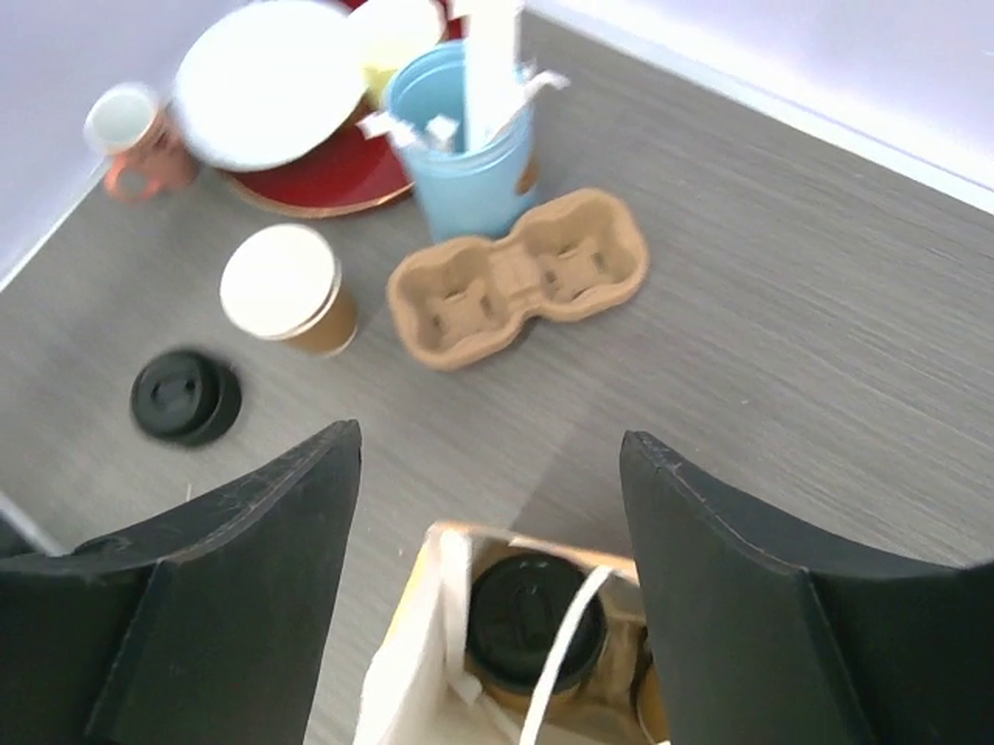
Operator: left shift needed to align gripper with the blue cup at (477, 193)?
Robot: Yes
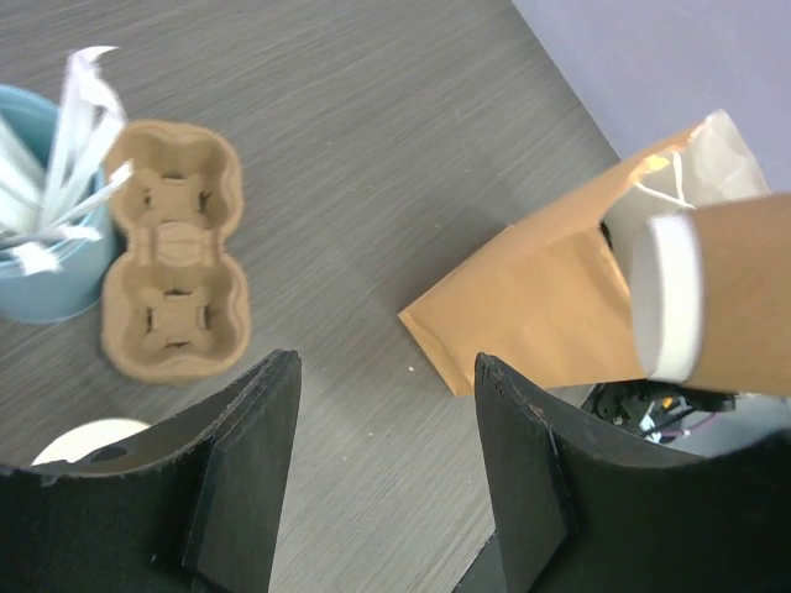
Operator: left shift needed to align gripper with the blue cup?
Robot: Yes
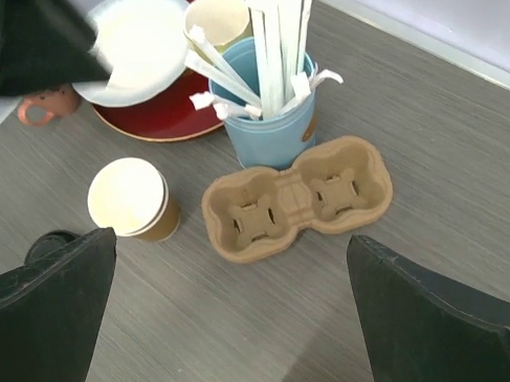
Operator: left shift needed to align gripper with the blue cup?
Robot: No
